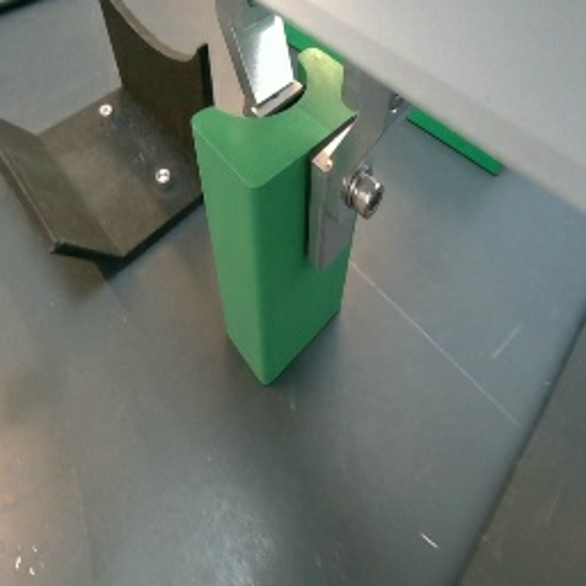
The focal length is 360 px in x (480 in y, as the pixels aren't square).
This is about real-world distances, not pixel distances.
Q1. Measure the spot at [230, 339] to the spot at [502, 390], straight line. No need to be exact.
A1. Somewhere around 15 cm.

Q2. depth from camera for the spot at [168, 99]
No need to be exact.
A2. The spot at [168, 99] sits about 24 cm away.

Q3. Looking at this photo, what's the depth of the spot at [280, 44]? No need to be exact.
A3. I'd estimate 14 cm.

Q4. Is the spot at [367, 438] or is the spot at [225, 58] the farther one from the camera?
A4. Looks like the spot at [225, 58].

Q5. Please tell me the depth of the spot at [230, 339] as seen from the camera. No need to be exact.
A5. Approximately 20 cm.

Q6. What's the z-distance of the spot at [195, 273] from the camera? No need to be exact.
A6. About 22 cm.

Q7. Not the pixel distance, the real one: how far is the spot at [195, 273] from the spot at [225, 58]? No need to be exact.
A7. My estimate is 18 cm.

